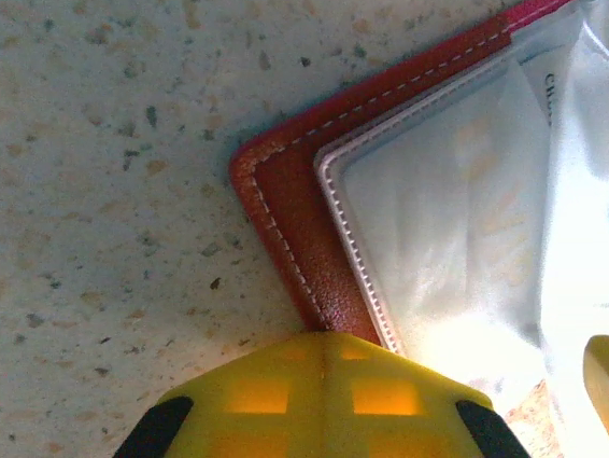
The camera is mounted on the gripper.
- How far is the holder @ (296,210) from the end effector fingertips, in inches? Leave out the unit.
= 1.5
